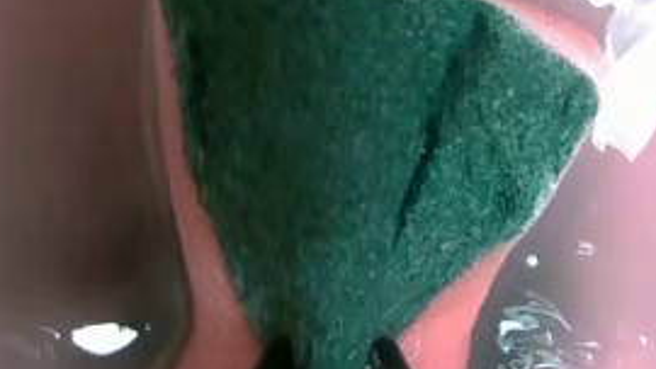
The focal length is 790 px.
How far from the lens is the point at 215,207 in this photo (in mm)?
90

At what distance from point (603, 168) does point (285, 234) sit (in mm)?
52

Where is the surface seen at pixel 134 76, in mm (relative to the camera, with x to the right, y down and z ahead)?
(-27, -15, 111)

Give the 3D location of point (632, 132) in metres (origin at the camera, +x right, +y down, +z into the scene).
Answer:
(0.044, -0.008, 0.113)

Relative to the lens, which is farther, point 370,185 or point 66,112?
point 66,112

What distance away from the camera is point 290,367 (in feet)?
0.277

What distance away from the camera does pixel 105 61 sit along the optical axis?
0.110m

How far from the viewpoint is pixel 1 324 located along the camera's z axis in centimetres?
12.0

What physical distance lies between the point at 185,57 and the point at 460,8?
3.1 centimetres

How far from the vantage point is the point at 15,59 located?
0.110 metres

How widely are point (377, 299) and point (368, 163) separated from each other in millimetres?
15

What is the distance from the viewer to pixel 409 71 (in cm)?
8.5

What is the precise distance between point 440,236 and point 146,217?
0.153 ft

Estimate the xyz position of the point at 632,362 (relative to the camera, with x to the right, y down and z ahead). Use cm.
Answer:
(4.6, 2.7, 12.2)

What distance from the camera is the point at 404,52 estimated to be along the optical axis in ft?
0.276

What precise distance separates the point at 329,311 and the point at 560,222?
44 mm

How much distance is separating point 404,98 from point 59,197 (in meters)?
0.057

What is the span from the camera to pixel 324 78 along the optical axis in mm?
85

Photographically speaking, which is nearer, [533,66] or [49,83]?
[533,66]

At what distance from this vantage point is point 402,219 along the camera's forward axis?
8.8 cm
